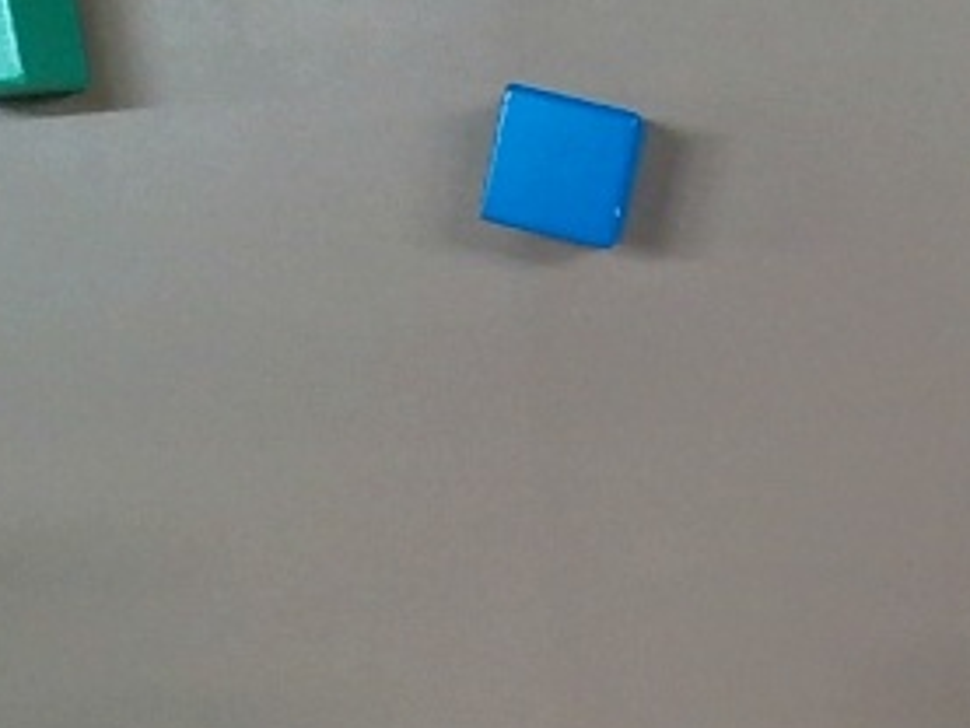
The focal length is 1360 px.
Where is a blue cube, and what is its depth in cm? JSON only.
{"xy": [562, 162], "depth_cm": 48.7}
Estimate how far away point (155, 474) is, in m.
0.575
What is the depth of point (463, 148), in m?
0.536
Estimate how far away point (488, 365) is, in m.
0.557
